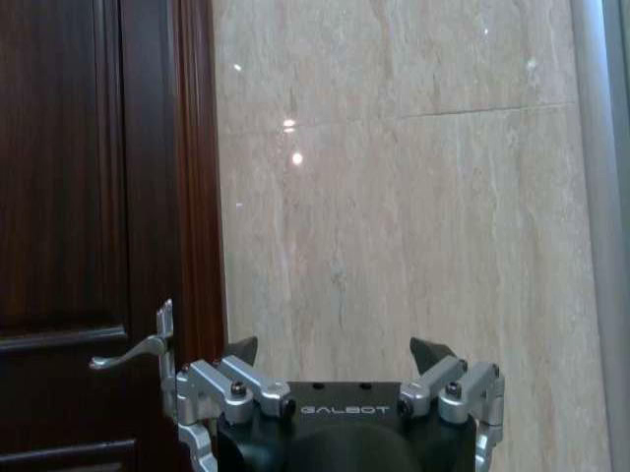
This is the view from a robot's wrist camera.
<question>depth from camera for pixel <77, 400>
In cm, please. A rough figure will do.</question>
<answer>52 cm.</answer>
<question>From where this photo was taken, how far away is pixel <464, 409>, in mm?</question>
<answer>122 mm.</answer>
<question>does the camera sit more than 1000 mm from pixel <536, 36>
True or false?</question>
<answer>False.</answer>
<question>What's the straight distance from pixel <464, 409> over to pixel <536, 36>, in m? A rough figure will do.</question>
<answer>0.46 m.</answer>
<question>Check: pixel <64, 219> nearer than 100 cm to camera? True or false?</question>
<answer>True.</answer>
